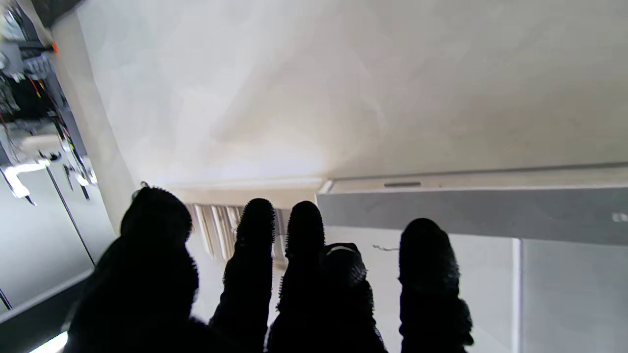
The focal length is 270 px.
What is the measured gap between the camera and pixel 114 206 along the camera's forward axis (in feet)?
1.878

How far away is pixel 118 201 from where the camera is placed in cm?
55.9

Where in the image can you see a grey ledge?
(471,210)
